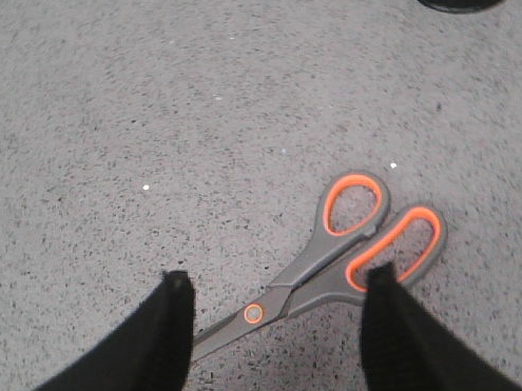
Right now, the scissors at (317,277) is 18 cm from the gripper tips.
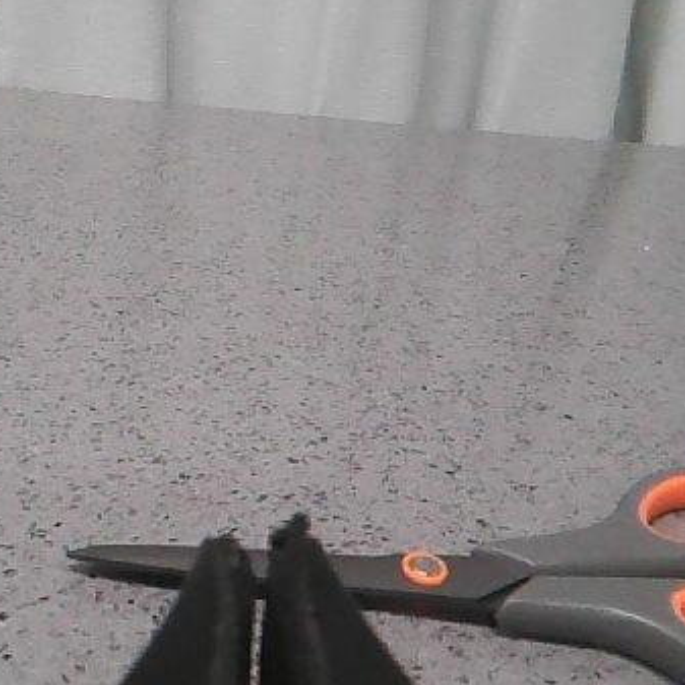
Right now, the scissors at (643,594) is 15 cm from the gripper tips.
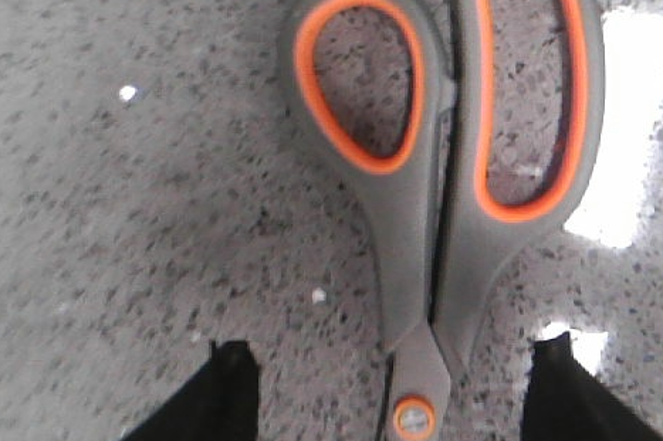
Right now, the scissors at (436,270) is 6 cm from the gripper tips.
